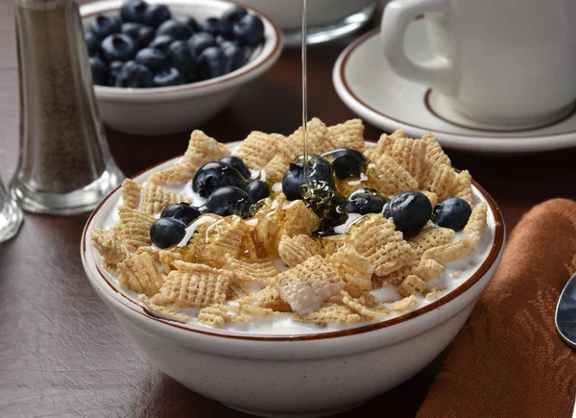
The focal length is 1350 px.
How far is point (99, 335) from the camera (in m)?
0.487
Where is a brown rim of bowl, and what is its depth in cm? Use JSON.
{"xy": [320, 334], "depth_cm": 38.8}
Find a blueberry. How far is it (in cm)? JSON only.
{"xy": [215, 178], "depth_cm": 46.1}
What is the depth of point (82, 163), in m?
0.578
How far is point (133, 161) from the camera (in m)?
0.610
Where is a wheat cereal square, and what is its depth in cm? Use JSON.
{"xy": [193, 285], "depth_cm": 40.5}
